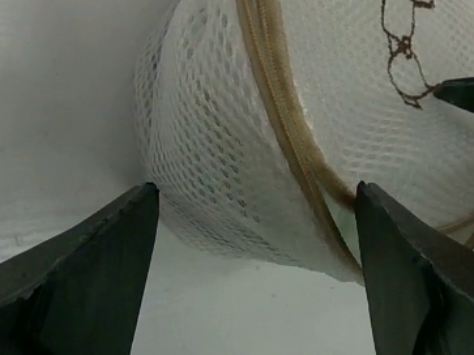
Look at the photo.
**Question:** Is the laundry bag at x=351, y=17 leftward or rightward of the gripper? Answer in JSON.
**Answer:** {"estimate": "right"}

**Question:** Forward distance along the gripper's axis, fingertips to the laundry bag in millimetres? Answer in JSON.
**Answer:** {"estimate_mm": 67}

